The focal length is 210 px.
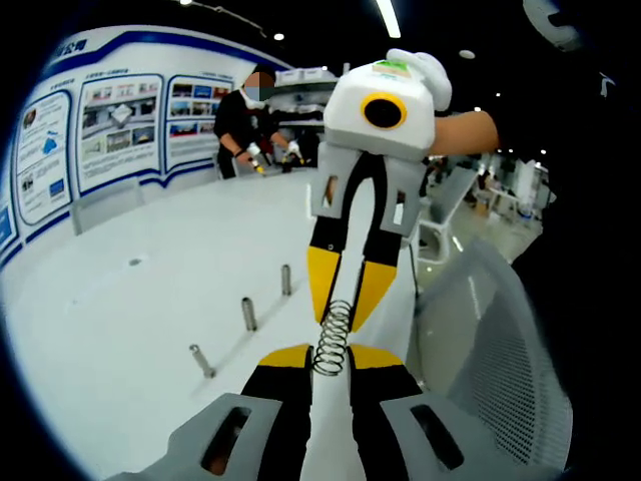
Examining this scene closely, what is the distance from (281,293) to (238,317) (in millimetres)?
89

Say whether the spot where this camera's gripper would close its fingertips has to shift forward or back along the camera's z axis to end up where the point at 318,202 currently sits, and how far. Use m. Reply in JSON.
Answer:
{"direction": "forward", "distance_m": 0.025}

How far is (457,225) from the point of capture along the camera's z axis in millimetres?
2880

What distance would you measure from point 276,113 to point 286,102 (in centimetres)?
114.7

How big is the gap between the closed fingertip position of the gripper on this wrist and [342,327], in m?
0.014

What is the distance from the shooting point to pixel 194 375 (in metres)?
0.191

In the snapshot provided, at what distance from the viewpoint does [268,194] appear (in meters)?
0.926

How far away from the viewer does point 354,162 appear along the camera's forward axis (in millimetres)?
146

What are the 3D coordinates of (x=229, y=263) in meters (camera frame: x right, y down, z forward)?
(-0.205, 0.038, 0.422)

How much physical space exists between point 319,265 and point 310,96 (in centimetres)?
395.5

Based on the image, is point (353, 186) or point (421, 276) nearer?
point (353, 186)

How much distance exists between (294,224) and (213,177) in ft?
7.403

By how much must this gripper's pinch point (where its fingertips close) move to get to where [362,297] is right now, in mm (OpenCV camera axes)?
(19, -27, 11)

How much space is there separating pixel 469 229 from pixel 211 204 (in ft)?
11.102

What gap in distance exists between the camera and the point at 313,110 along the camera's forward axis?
6.900ft

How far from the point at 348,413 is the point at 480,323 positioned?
205 millimetres

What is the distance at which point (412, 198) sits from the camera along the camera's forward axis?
0.454ft

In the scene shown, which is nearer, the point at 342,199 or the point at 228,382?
the point at 342,199

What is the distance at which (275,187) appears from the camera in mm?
1058

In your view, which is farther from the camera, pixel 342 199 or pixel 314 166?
pixel 314 166

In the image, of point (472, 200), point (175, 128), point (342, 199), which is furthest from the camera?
point (472, 200)

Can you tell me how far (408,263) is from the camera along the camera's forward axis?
485mm

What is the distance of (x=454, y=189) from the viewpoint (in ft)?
3.518

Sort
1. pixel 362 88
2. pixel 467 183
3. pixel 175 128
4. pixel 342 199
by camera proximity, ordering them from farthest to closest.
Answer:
pixel 175 128 > pixel 467 183 > pixel 342 199 > pixel 362 88

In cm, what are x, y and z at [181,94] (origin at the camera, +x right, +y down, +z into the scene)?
(-150.8, -158.2, 140.9)

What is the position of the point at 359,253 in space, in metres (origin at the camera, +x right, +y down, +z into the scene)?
(0.081, 0.018, 0.509)

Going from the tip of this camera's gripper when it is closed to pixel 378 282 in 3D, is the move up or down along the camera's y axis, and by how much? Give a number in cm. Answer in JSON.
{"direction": "up", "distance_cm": 3.6}
